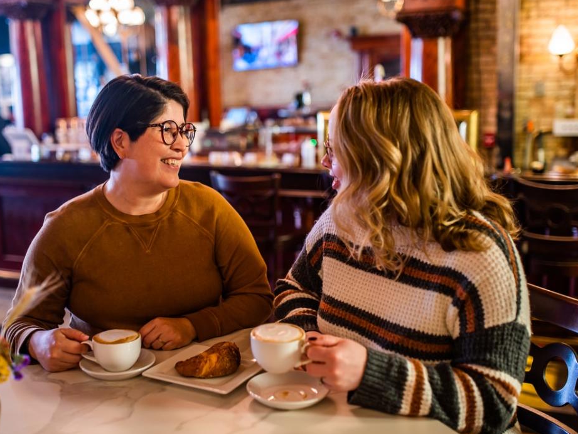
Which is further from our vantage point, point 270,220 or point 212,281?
point 270,220

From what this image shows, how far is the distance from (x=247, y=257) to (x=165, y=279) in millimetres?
249

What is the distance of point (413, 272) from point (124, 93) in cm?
92

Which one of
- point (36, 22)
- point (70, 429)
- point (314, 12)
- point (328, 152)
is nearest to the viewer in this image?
point (70, 429)

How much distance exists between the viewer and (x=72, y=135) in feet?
21.9

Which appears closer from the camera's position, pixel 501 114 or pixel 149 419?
pixel 149 419

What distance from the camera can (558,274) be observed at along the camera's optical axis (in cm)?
371

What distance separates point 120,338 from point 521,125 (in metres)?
5.56

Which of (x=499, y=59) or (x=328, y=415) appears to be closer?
(x=328, y=415)

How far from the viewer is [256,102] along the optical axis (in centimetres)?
1306

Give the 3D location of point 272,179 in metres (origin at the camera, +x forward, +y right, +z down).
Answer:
(3.94, -0.10, -0.22)

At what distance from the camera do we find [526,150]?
240 inches

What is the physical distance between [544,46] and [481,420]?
18.1ft

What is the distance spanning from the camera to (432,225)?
53.0 inches

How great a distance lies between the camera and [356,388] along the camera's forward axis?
1220 millimetres

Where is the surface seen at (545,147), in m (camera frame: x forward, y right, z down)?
(6.23, 2.35, -0.64)

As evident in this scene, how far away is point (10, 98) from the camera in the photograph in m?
11.8

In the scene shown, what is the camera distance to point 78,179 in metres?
5.41

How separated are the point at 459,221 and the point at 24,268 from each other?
1119 millimetres

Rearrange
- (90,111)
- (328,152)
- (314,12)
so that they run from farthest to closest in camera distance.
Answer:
(314,12)
(90,111)
(328,152)

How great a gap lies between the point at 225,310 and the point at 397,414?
0.69 m

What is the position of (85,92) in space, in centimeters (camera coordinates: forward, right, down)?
(1315, -409, -249)

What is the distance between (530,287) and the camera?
1595 millimetres
